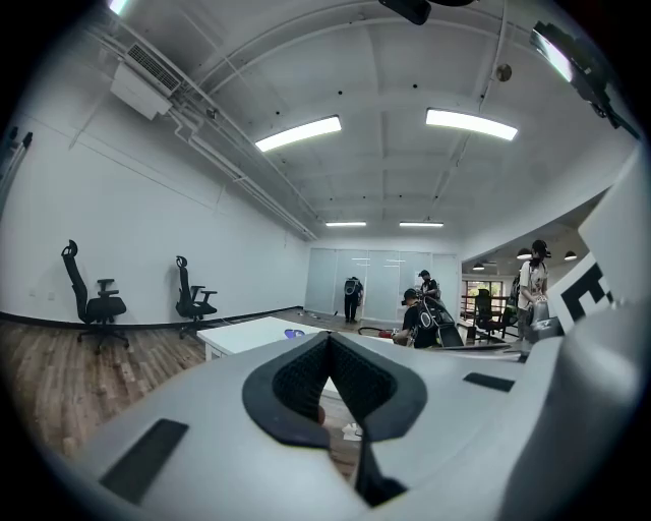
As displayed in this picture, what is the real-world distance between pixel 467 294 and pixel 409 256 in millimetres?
2677

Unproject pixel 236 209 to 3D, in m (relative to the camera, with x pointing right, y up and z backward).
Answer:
(-1.844, 1.031, -2.813)

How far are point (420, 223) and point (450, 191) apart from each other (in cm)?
130.6

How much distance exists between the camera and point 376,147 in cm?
250.8

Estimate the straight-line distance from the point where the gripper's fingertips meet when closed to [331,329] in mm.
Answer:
3534

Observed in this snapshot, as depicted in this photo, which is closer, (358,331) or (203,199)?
(203,199)

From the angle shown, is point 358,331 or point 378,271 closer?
point 358,331

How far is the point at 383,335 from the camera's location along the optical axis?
192.1cm

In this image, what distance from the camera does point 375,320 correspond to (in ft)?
14.517

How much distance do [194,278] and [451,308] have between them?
6.327m

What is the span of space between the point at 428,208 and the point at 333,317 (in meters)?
4.176

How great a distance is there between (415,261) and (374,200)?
223.6 centimetres

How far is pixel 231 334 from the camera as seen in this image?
2.106ft

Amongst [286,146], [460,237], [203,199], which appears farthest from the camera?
[460,237]

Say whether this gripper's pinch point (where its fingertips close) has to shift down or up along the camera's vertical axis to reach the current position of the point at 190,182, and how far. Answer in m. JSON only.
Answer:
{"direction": "up", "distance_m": 1.309}

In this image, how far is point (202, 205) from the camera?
2.139 metres

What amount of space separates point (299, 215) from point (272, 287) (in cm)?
233.0

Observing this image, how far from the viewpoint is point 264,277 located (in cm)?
364.6

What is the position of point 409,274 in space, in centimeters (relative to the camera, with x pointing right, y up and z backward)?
(255.0, -46.1, -438.7)

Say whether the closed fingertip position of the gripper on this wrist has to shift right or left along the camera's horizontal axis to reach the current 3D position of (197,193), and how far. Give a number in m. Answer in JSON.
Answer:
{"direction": "left", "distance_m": 2.170}

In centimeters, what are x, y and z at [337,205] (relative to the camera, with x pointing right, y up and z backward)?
(32.3, 164.0, -448.1)

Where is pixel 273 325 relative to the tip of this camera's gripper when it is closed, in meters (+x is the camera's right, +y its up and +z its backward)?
(-0.354, -0.374, -0.813)

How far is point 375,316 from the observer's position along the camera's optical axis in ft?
14.587

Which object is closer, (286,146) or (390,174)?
(286,146)

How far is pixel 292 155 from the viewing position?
2.922 m

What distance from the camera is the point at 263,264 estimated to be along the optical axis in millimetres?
3623

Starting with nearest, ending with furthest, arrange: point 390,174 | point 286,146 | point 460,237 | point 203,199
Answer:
point 203,199, point 286,146, point 390,174, point 460,237
